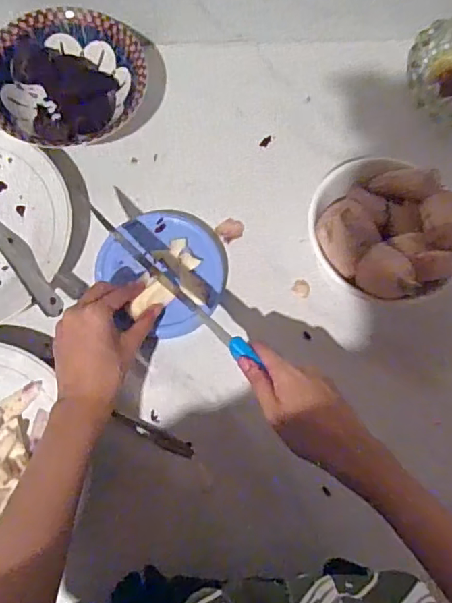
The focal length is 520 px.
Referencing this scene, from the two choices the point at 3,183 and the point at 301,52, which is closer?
the point at 3,183

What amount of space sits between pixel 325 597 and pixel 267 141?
17.63 inches

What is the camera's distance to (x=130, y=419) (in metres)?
0.488

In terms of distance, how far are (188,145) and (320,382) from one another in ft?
1.021

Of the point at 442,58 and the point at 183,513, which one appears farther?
the point at 442,58

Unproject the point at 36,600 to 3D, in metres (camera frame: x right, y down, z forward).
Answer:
(-0.114, 0.179, 0.309)

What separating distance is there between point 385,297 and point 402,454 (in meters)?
0.158

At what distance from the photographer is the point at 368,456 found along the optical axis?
40.0 centimetres

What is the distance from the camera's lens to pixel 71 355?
1.348ft

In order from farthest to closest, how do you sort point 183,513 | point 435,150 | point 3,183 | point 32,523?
point 435,150
point 3,183
point 183,513
point 32,523

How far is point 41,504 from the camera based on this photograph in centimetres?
34.6

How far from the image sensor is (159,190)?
0.563 metres

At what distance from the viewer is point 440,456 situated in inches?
20.53

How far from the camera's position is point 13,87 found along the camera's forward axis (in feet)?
1.796

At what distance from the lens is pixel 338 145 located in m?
0.588

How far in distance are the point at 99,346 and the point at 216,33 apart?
406 millimetres

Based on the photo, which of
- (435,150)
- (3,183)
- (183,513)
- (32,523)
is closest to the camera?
(32,523)

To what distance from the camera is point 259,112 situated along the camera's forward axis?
0.598 m

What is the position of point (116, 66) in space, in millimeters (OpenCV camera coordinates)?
(-121, -259, 567)

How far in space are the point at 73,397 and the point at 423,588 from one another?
0.262m

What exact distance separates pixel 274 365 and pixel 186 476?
146mm

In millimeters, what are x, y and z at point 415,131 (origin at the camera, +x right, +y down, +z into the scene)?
(210, -190, 593)
